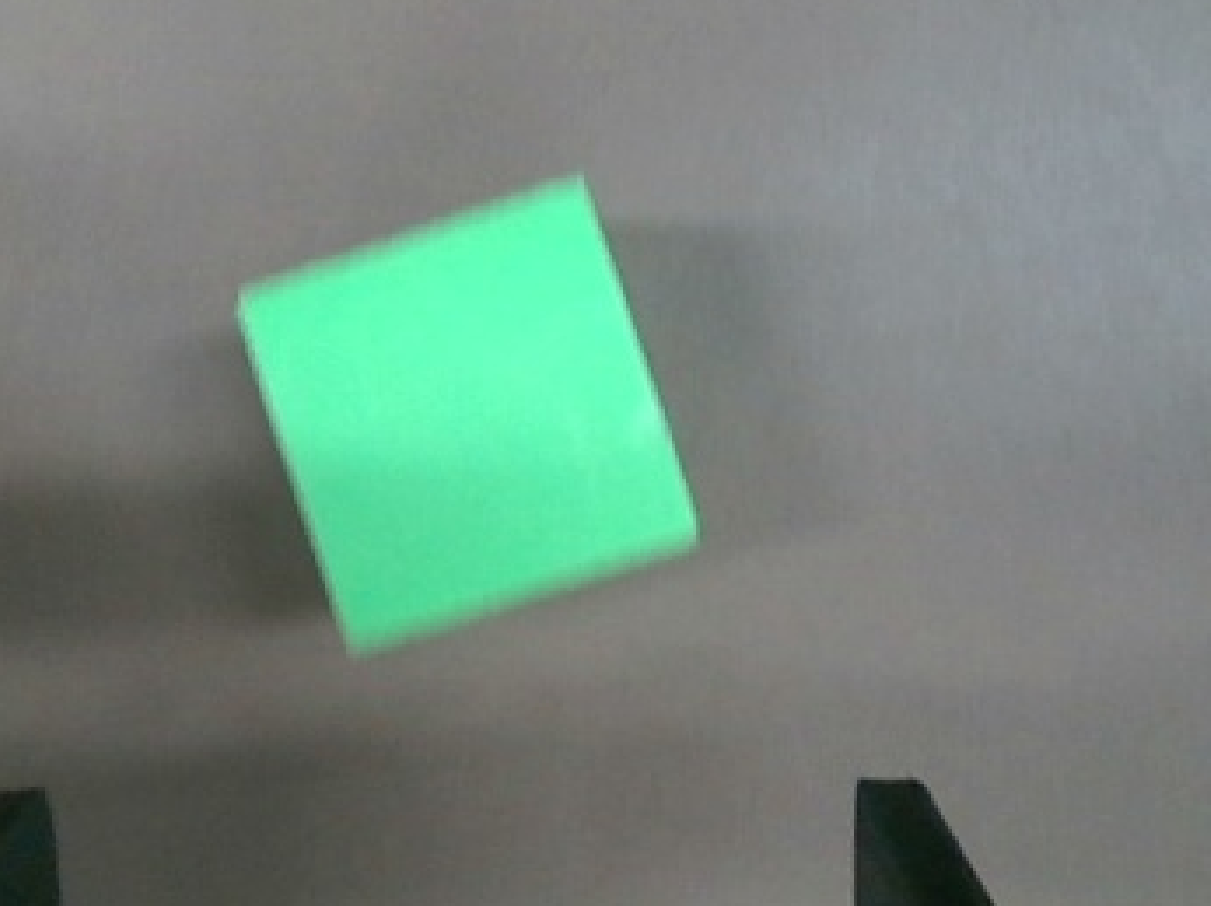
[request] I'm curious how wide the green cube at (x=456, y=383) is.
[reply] 5.8cm
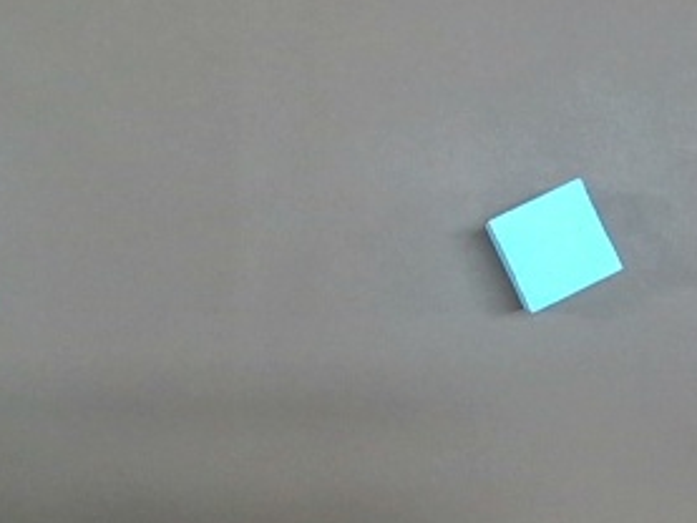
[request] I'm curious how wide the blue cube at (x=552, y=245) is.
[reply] 6.0cm
